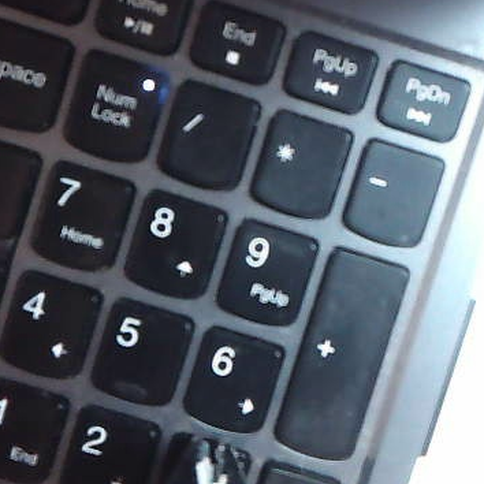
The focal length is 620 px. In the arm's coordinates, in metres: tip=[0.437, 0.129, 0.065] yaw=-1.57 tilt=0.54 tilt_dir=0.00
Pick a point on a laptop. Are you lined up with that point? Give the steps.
Laptop: at (152, 126)
Going straight down, the gripper lands at: (210, 427)
Error right in the image ≈ -0.010 m
Error up in the image ≈ 0.048 m
Image right, in the arm's axes = (cos(yaw), sin(yaw)) = (cos(-1.57), sin(-1.57)) = (0.001, -1.000)
Image up, in the arm's axes = (-sin(yaw), cos(yaw)) = (1.000, 0.001)
Move = error right × image right + error up × image up = -0.010 × (0.001, -1.000) + 0.048 × (1.000, 0.001) = (0.048, 0.010) m
New position = tip + move = (0.437, 0.129) + (0.048, 0.010) = (0.485, 0.139) m
Distance to move = √(0.048² + 0.010²) = 0.049 m
Lined up (within 0.02 m)? 0.049 ≥ 0.02, so no
